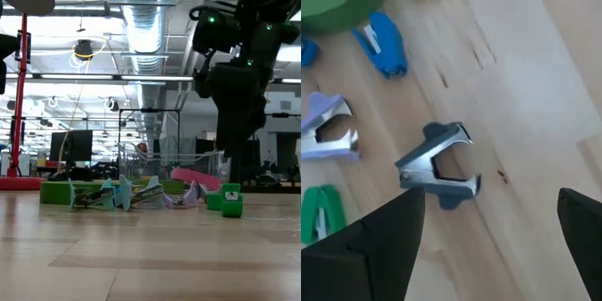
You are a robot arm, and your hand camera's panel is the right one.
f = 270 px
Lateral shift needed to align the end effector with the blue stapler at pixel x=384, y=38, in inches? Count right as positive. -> -2.5
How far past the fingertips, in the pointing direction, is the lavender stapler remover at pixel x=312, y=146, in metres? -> 0.072
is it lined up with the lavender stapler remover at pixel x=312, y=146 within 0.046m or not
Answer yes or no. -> No.
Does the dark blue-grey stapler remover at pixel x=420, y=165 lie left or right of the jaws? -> left
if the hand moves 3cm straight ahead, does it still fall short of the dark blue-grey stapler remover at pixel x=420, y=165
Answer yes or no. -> Yes.
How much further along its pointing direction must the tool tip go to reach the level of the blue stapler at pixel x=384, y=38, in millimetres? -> 88
